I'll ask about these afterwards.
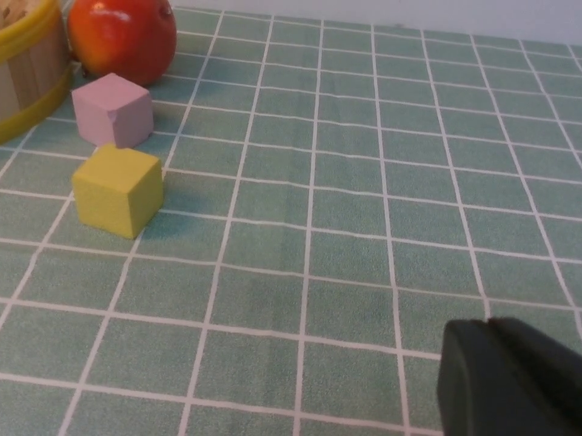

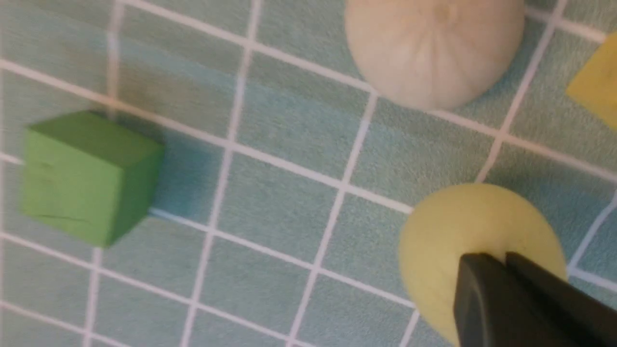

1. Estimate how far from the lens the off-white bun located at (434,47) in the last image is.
12.0 centimeters
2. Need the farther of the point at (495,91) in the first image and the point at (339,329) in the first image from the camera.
the point at (495,91) in the first image
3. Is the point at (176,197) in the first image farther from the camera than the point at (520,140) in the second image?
yes
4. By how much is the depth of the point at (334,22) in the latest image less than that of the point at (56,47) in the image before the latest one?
23.7 centimeters
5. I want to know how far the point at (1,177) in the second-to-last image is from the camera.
33.9 centimeters
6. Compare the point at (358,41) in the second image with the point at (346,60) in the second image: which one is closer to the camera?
the point at (358,41) in the second image
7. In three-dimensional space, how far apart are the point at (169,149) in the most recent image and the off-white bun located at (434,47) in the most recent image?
11.0 centimeters
